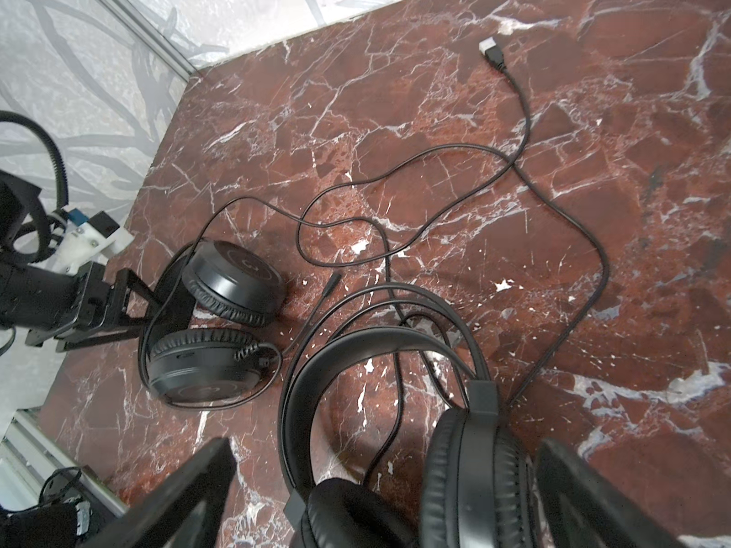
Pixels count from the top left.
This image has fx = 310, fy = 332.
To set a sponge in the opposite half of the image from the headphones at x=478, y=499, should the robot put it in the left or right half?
Left
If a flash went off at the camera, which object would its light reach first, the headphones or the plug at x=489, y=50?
The headphones
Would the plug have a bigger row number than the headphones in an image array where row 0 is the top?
No
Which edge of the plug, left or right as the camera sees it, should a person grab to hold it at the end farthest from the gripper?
Right
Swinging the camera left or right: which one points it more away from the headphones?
Left
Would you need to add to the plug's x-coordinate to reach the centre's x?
No
